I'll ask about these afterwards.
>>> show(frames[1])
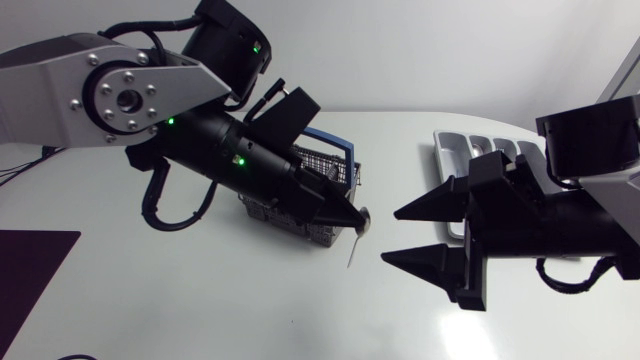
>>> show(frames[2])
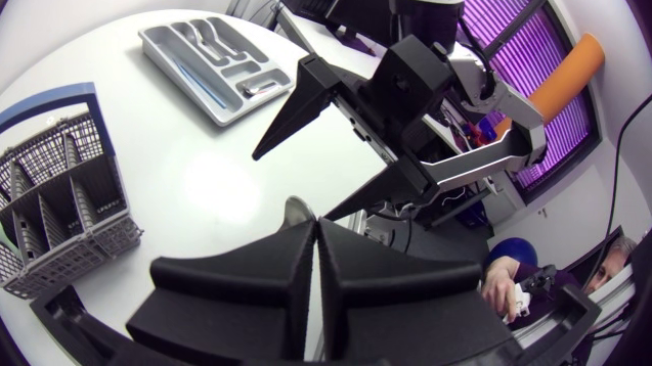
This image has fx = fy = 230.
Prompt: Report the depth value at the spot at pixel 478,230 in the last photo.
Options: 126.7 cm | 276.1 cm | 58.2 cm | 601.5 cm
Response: 276.1 cm

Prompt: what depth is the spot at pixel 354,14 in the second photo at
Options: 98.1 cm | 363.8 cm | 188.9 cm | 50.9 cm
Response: 98.1 cm

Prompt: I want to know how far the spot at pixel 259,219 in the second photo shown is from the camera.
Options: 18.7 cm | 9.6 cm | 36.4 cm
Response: 36.4 cm

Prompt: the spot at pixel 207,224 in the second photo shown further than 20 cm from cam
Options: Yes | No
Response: Yes

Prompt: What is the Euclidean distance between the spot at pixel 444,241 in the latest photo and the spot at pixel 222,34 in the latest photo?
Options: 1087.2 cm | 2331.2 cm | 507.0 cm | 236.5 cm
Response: 236.5 cm

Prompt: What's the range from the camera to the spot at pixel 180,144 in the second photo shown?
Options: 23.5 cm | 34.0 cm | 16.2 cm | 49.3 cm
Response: 34.0 cm

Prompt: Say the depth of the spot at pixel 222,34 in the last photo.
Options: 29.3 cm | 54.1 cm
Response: 54.1 cm

